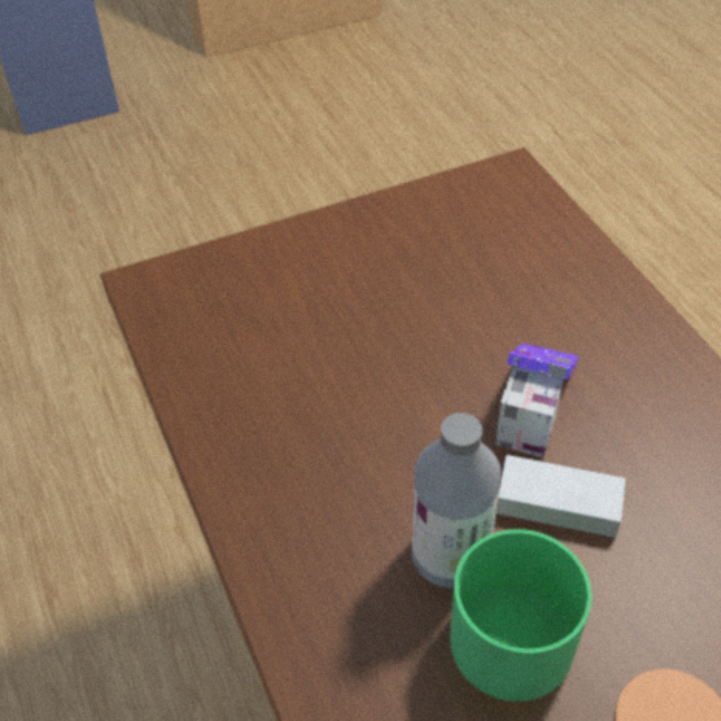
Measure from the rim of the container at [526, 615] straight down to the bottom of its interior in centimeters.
8.2

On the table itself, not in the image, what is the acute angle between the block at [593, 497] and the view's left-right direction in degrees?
15

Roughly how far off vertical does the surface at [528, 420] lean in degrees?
0

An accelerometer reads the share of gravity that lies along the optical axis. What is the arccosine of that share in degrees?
42

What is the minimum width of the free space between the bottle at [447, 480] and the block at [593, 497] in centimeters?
2.5

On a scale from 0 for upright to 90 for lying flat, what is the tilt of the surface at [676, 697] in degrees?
90

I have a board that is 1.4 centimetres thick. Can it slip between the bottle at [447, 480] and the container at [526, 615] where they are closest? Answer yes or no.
no

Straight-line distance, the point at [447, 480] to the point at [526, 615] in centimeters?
15.7

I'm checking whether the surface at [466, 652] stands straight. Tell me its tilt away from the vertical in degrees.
1

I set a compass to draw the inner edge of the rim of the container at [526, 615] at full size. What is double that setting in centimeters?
9.6

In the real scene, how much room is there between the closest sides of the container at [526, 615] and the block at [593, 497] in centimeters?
6.6

